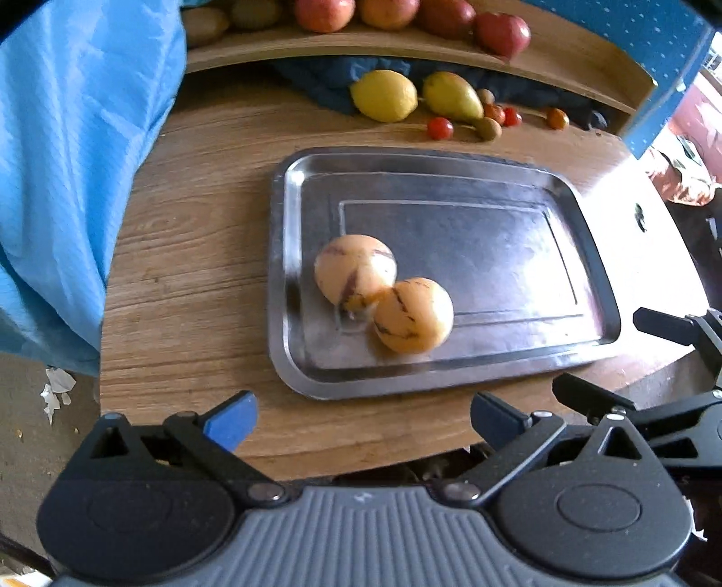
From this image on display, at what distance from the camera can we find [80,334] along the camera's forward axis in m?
0.210

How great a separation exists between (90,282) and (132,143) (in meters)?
0.121

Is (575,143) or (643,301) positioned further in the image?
(575,143)

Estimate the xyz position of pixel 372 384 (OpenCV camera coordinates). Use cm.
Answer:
(0.5, 4.4, 20.1)

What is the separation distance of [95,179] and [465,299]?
1.034ft

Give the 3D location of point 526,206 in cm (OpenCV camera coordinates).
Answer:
(15.8, -10.4, 28.8)

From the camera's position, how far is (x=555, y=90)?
33.5 centimetres

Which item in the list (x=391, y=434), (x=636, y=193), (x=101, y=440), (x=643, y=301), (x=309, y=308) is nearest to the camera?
(x=101, y=440)

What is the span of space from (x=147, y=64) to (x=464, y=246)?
0.323m

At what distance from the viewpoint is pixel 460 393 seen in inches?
8.57

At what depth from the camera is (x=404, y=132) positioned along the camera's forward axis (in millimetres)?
304

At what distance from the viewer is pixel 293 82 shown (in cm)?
29.6

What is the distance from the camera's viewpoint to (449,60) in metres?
0.285

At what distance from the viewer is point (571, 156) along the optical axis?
0.335m

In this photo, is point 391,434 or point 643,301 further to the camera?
point 643,301

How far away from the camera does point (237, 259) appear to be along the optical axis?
23.4cm

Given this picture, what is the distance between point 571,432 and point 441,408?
0.454ft

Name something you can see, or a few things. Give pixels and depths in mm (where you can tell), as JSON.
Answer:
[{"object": "yellow-green pear-shaped fruit", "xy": [451, 97], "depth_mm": 286}, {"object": "lemon", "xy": [384, 95], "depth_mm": 268}, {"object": "blue cloth", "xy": [67, 158]}, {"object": "steel tray", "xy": [451, 244], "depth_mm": 260}]
